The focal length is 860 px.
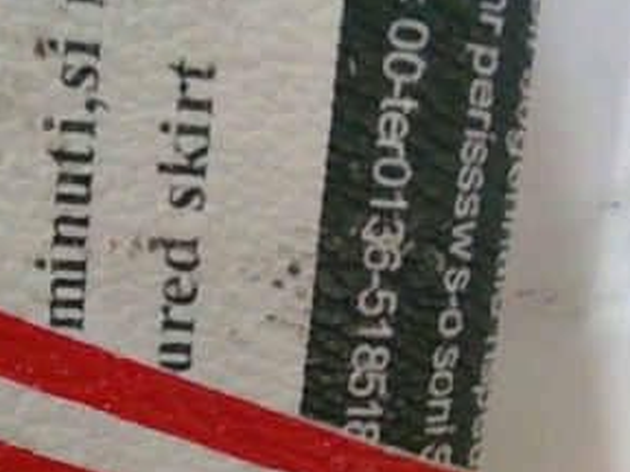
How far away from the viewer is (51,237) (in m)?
0.062

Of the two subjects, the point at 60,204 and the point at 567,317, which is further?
the point at 567,317

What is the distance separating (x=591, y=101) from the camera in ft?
0.294

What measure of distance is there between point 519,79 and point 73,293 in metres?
0.037

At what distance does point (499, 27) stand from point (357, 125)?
13mm

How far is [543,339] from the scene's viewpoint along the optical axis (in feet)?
0.300

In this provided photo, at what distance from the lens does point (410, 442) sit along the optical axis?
0.068 m

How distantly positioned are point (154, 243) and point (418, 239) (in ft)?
0.066

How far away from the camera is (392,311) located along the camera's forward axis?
0.067 m

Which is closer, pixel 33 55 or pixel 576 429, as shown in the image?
pixel 33 55

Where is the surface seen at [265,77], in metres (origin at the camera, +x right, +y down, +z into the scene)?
(-0.004, -0.011, 0.064)

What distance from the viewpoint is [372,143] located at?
2.60 inches

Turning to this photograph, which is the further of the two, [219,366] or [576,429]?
[576,429]

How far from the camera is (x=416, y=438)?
68 millimetres

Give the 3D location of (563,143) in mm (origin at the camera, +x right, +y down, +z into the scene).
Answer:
(25, -9, 90)

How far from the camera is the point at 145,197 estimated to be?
0.063m

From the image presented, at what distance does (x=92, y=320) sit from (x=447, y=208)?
0.028 metres

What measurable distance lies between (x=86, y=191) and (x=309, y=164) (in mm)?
17

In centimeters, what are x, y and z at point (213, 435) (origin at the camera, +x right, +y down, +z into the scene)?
(-0.8, 1.5, 6.5)

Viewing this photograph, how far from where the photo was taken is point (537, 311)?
0.091m

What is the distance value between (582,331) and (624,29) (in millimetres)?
30
